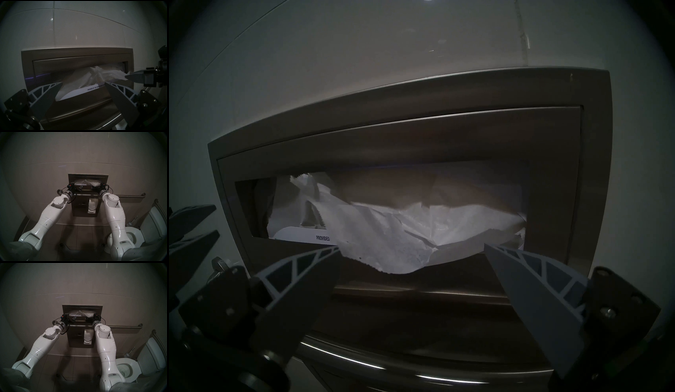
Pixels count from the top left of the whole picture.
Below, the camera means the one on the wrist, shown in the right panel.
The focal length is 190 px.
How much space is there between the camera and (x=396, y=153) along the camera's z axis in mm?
147

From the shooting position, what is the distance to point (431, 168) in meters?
0.175

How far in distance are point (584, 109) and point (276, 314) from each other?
0.189 metres

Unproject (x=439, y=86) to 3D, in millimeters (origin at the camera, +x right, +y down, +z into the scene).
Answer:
(14, -73, 125)

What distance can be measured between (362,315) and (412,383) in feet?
0.405

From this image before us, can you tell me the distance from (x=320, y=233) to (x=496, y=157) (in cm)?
19.9

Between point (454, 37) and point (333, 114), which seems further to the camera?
point (333, 114)

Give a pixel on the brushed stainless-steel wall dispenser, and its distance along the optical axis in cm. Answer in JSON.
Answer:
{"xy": [414, 96], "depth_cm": 13.1}

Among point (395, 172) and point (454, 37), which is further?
point (395, 172)

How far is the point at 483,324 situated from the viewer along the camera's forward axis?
19.5 cm

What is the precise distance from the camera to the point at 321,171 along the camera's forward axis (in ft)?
0.548

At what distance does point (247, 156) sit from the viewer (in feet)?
0.608

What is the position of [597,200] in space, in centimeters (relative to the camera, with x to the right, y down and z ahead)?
(13.0, 0.5, 12.0)

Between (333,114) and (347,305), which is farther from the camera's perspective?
(347,305)

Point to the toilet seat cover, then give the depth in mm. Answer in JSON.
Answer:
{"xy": [388, 246], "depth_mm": 144}

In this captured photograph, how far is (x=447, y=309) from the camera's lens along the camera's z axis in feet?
0.682

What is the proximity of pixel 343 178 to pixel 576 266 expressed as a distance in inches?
8.84

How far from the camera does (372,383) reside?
15.0 cm

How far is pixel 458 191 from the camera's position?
174mm
